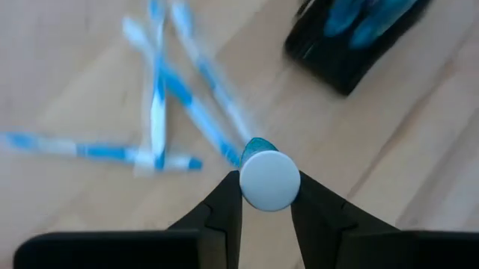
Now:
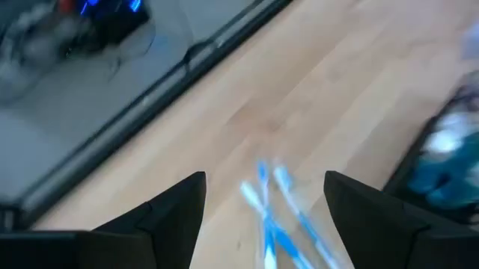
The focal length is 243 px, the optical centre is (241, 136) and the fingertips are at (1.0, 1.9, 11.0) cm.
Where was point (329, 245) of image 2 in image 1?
[231, 91]
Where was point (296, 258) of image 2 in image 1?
[189, 104]
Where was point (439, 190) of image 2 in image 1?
[362, 24]
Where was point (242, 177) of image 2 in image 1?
[129, 15]
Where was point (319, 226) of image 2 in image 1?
[222, 73]
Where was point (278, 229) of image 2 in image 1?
[170, 74]
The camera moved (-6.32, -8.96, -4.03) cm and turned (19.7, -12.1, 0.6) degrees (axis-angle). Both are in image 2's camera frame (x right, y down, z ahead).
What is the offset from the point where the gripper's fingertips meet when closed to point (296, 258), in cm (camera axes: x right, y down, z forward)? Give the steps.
Same point in image 1: (189, 104)
Lens distortion: small
Without the rotation = (189, 104) rotated by (-19.7, 12.1, -0.6) degrees = (241, 189)
Shift in y = 189 − 258 = -69 px
Pixels from centre = 189 − 136 = 53 px
Depth = (focal length × move down − pixels from centre × move ahead) / shift = (243 × (-8.96) − 53 × (-4.03)) / (-69) = (-2177.28 − (-213.59)) / (-69) = -1963.69 / (-69) = 28.5 cm
Right of the camera = (x − centre x) × depth / focal length = (296 − 241) × 28.5 / 243 = 6.5 cm
Down from the camera = (y − centre y) × depth / focal length = (258 − 136) × 28.5 / 243 = 14.3 cm
From the fingertips = (right, down, depth) − fingertips = (6.5, 14.3, 28.5) − (1.0, 1.9, 11.0) = (5.5, 12.4, 17.5) cm
Between the fingers? no
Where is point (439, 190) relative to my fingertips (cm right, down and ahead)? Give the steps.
Same point in image 1: (362, 24)
Lens distortion: small
Without the rotation = (362, 24) rotated by (-19.7, 12.1, -0.6) degrees = (417, 105)
Shift in y = 105 − 190 = -85 px
Pixels from centre = 105 − 136 = -31 px
Depth = (focal length × move down − pixels from centre × move ahead) / shift = (243 × (-8.96) − (-31) × (-4.03)) / (-85) = (-2177.28 − 124.93) / (-85) = -2302.21 / (-85) = 27.1 cm
Right of the camera ≈ 22.4 cm
Down from the camera ≈ 6.1 cm
From the fingertips = (right, down, depth) − fingertips = (22.4, 6.1, 27.1) − (1.0, 1.9, 11.0) = (21.4, 4.2, 16.1) cm
Between the fingers? no
